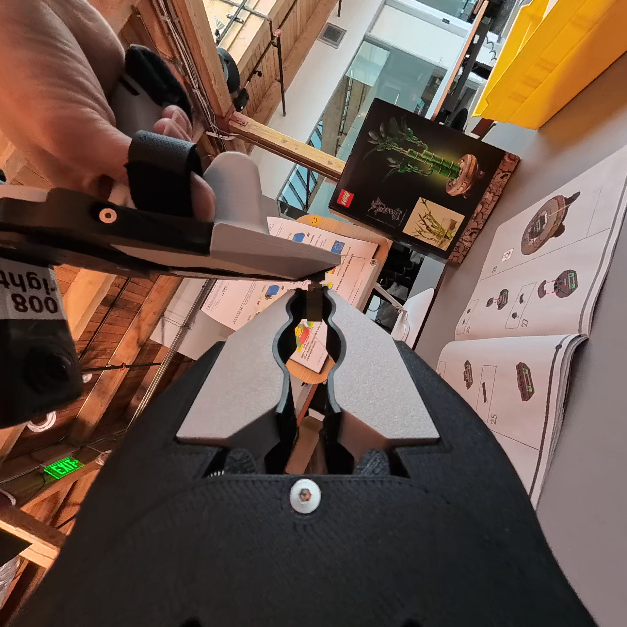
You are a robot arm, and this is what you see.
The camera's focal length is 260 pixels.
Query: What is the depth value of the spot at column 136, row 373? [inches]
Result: 186.9 in
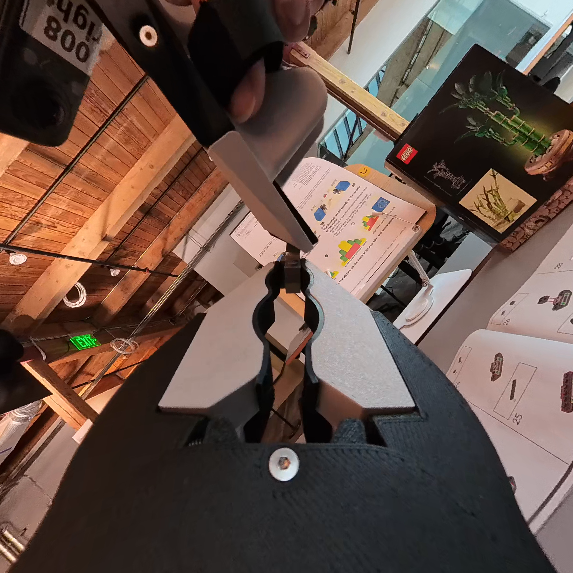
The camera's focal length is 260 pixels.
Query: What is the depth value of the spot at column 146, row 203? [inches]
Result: 142.1 in
